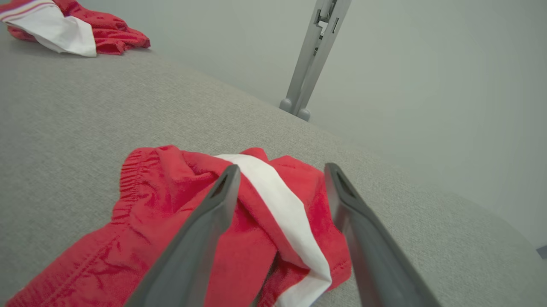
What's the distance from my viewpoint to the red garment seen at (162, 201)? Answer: The camera is 142 mm from the red garment seen at (162, 201).
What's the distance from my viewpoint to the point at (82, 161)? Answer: The camera is 204 mm from the point at (82, 161).
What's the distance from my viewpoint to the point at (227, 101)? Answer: The camera is 358 mm from the point at (227, 101).
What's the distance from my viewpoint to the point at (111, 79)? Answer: The camera is 310 mm from the point at (111, 79).
